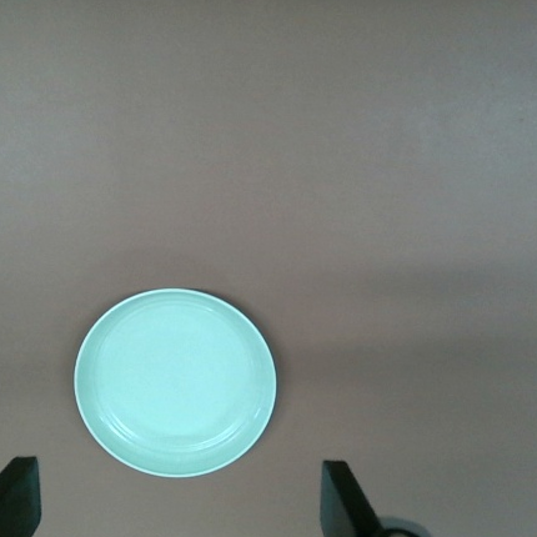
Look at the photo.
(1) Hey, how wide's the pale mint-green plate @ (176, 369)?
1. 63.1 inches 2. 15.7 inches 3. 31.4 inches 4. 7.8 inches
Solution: 4.
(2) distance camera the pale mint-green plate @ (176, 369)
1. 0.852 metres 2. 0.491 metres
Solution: 2.
